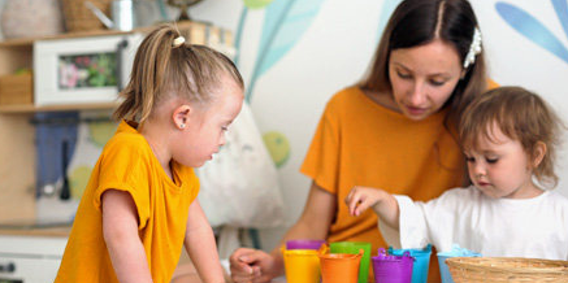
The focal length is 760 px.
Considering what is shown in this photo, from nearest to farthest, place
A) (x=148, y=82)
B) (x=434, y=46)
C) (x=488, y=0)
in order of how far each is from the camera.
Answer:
(x=148, y=82)
(x=434, y=46)
(x=488, y=0)

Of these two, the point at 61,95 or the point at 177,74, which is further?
the point at 61,95

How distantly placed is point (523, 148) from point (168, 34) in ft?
2.71

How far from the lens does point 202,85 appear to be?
1322 millimetres

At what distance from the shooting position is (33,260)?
245cm

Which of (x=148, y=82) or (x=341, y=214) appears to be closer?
(x=148, y=82)

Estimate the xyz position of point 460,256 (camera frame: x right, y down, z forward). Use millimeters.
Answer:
(332, 216, 1441)

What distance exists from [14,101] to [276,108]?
993 millimetres

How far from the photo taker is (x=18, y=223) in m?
2.72

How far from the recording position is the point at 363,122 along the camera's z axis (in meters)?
2.02

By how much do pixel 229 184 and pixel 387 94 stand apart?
622 millimetres

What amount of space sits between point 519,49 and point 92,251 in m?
1.49

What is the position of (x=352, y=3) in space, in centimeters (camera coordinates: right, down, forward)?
(22, -45, 251)

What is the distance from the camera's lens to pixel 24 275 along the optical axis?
2.46 metres

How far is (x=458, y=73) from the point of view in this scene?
1820 millimetres

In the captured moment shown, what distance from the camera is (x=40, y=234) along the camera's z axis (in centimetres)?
243

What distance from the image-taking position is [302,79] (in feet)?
8.48

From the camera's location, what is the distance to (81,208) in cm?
134

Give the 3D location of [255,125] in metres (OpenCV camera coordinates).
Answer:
(-0.09, -0.05, 2.51)

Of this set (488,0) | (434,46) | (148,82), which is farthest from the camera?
(488,0)

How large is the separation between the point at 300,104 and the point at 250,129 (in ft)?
0.76

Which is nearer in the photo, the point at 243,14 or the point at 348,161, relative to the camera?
the point at 348,161

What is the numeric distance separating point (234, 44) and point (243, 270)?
127 centimetres
